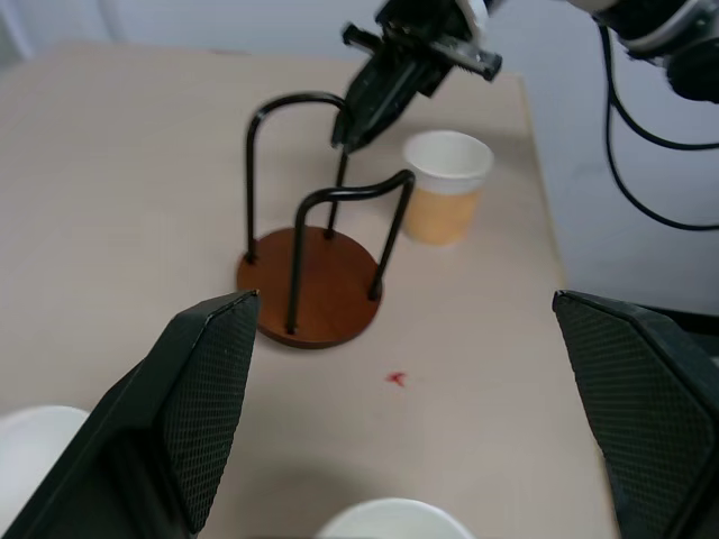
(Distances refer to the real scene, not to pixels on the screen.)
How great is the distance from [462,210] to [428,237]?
38mm

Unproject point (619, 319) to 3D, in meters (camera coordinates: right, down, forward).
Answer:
(0.046, 0.009, 0.077)

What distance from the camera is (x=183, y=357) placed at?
67mm

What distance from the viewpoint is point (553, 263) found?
1.225 ft

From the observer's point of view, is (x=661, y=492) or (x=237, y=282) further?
(x=237, y=282)

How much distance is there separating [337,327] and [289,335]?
3.4cm

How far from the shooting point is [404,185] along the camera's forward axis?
0.264 metres

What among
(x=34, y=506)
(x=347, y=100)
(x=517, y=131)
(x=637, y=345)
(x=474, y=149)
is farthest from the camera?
(x=517, y=131)

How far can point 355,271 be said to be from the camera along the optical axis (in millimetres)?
353

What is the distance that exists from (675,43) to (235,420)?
38.9 cm

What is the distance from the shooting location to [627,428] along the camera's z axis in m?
0.076

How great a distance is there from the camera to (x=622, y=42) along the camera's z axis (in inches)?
13.11

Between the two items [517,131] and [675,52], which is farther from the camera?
[517,131]

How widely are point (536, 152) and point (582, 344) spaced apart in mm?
450

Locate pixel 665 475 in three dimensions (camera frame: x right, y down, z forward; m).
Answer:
(0.046, 0.031, 0.065)

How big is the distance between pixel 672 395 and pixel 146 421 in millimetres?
74

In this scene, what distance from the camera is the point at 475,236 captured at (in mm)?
400

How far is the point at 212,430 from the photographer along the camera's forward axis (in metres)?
0.074

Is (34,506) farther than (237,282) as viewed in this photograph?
No

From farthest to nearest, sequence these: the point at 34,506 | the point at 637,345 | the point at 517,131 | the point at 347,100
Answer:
the point at 517,131
the point at 347,100
the point at 637,345
the point at 34,506

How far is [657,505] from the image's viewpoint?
67mm

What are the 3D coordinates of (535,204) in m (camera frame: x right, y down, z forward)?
(0.169, -0.064, 0.428)
